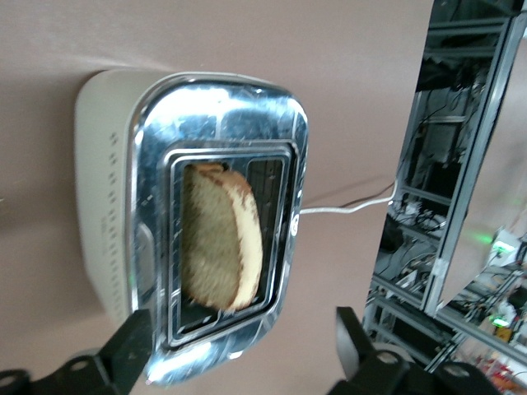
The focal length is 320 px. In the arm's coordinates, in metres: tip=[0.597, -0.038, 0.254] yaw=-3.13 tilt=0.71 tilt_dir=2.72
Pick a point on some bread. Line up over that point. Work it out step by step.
Bread: pixel (222, 254)
Going straight down, the gripper lands at: (179, 251)
Offset right in the picture: about 0.022 m
Offset up in the picture: about -0.001 m
Picture right, in the arm's axes = (cos(yaw), sin(yaw)) = (cos(-3.13), sin(-3.13)) = (-1.000, -0.012)
Picture up, in the arm's axes = (-sin(yaw), cos(yaw)) = (0.012, -1.000)
Move = offset right * picture right + offset up * picture up = 0.022 * (-1.000, -0.012) + (-0.001) * (0.012, -1.000) = (-0.022, 0.001) m
Target = tip + move = (0.597, -0.038) + (-0.022, 0.001) = (0.575, -0.037) m
Length of the move = sqrt((-0.022)^2 + 0.001^2) = 0.022 m
Lined up to begin with (within 0.02 m)? 0.022 >= 0.02, so no
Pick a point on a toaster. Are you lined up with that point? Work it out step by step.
Toaster: pixel (146, 123)
Going straight down, the gripper lands at: (179, 251)
Offset right in the picture: about -0.009 m
Offset up in the picture: about 0.088 m
Picture right, in the arm's axes = (cos(yaw), sin(yaw)) = (cos(-3.13), sin(-3.13)) = (-1.000, -0.012)
Picture up, in the arm's axes = (-sin(yaw), cos(yaw)) = (0.012, -1.000)
Move = offset right * picture right + offset up * picture up = -0.009 * (-1.000, -0.012) + 0.088 * (0.012, -1.000) = (0.010, -0.088) m
Target = tip + move = (0.597, -0.038) + (0.010, -0.088) = (0.607, -0.126) m
Length of the move = sqrt(0.010^2 + (-0.088)^2) = 0.089 m
Lined up (within 0.02 m)? 0.089 >= 0.02, so no
